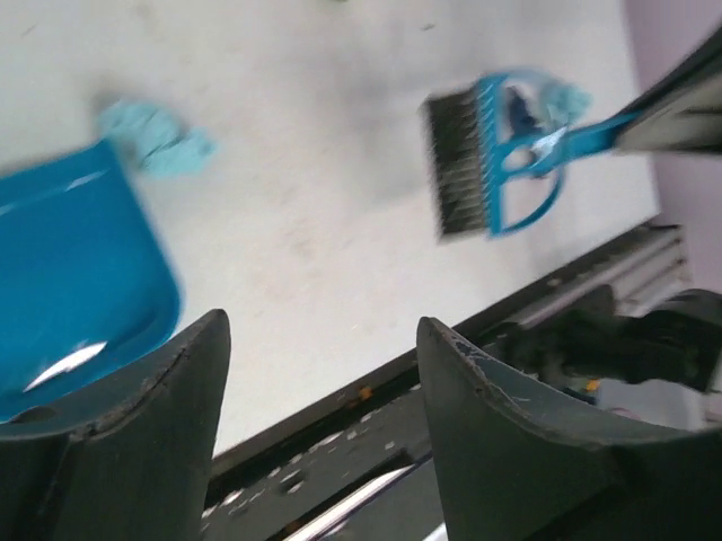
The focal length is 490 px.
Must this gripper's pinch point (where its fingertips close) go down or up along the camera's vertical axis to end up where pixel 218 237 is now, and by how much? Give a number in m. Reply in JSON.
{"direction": "up", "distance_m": 0.039}

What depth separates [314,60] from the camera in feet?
1.129

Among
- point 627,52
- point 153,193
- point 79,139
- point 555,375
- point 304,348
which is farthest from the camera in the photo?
point 627,52

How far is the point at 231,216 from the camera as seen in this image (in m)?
0.302

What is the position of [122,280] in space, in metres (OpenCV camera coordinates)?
(-0.132, 0.005, 0.260)

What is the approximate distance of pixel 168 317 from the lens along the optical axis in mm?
270

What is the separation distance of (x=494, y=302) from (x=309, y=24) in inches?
11.17

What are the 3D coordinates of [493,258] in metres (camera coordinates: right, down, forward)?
(0.122, -0.011, 0.458)

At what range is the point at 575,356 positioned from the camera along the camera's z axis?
1.603ft

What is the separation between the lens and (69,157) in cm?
24.6

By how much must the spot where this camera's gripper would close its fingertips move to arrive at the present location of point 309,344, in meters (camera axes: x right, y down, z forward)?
(-0.024, 0.033, 0.185)

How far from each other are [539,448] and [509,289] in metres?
0.422

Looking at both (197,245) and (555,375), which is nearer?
(197,245)

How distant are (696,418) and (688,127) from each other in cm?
51.3

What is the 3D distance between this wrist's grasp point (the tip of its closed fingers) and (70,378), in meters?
0.174

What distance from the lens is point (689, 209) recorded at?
0.690 m

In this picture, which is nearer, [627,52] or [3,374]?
[3,374]

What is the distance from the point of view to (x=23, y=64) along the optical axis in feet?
0.773

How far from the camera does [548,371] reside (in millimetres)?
485

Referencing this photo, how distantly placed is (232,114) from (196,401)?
238 mm

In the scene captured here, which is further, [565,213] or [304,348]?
[565,213]

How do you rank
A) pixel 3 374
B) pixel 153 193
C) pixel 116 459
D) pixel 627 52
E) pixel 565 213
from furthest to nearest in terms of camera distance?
1. pixel 627 52
2. pixel 565 213
3. pixel 153 193
4. pixel 3 374
5. pixel 116 459

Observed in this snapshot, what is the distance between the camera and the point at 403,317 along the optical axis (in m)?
0.387

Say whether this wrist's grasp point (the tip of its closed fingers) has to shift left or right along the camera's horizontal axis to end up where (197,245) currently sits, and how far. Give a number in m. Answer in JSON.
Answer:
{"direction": "left", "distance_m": 0.087}

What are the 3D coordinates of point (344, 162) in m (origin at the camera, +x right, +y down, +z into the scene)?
(-0.013, -0.079, 0.357)

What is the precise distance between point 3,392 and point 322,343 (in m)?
0.188

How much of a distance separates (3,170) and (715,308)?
530mm
